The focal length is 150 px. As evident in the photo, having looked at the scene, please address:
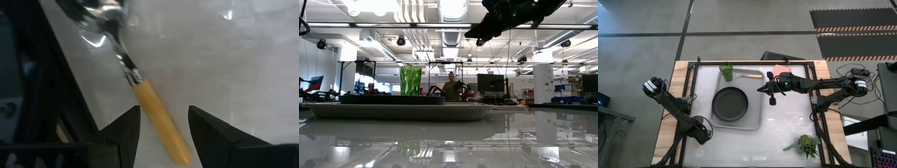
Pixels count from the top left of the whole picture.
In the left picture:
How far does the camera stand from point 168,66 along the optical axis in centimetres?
10.0

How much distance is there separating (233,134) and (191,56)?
0.05 metres

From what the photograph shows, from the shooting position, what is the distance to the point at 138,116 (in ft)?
0.30

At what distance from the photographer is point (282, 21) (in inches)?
3.10

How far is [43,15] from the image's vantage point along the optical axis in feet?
0.30

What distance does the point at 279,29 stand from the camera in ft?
0.27

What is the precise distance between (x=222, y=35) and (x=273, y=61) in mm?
35

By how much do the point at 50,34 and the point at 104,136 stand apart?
0.08 metres

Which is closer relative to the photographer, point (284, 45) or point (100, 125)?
point (284, 45)

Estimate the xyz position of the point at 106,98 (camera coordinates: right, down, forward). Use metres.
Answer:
(-0.034, 0.010, 0.117)

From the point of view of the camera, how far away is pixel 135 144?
8.9 cm

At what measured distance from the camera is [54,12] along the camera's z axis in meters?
0.09

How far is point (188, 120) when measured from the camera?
10.3cm

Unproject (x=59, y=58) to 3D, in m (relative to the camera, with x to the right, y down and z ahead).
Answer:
(-0.061, -0.018, 0.100)

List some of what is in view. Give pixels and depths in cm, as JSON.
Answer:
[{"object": "spoon", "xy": [140, 89], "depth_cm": 10.3}]

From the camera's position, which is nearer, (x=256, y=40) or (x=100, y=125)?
(x=256, y=40)

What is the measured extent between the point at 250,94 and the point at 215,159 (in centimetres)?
5.7
